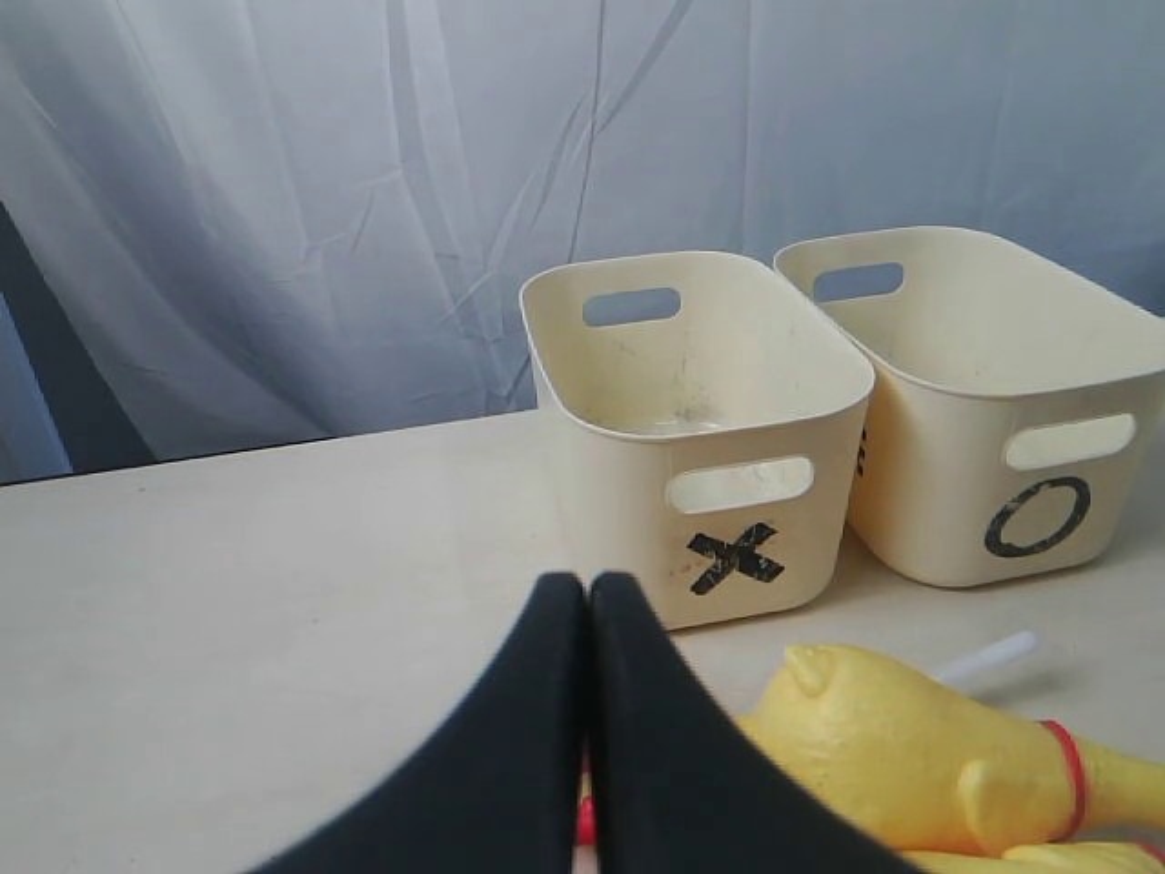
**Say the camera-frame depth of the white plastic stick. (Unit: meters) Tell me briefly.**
I'd say 0.478 metres.

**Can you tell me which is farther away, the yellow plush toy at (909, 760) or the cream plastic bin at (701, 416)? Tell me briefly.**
The cream plastic bin is farther.

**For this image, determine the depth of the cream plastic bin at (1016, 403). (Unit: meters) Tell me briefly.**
0.466 metres, roughly.

